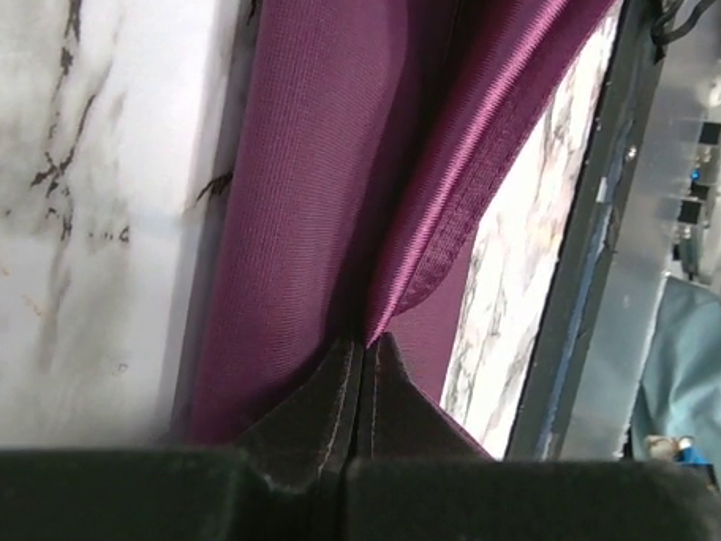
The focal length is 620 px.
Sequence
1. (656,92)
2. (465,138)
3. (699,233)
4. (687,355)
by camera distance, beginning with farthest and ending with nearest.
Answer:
(687,355)
(699,233)
(656,92)
(465,138)

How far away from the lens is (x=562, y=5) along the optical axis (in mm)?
124

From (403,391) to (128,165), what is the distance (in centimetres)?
5.5

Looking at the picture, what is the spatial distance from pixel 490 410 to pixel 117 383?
209 millimetres

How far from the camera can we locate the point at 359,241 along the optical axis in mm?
132

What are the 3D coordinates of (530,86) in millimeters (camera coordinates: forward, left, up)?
(129, -36, 39)

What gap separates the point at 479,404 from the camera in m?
0.263

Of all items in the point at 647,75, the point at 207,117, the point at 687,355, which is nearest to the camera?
the point at 207,117

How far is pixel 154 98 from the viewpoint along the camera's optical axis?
0.309 ft

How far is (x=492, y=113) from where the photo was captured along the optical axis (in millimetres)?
128

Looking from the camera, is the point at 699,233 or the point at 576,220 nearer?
the point at 576,220

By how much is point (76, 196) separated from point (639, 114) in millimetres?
410

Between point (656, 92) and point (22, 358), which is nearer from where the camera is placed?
point (22, 358)

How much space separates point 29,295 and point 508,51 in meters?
0.096

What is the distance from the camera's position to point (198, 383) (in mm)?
114

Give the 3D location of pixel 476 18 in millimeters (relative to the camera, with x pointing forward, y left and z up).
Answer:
(134, -26, 55)

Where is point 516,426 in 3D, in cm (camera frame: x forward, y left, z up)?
(32.9, -8.4, -8.4)

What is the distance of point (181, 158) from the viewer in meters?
0.101

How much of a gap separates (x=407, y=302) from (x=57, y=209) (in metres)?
0.077

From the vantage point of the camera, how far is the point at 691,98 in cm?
64.1

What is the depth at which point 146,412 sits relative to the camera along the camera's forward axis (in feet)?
0.350

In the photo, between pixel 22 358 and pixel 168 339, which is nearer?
pixel 22 358

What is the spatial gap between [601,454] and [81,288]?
2.135ft
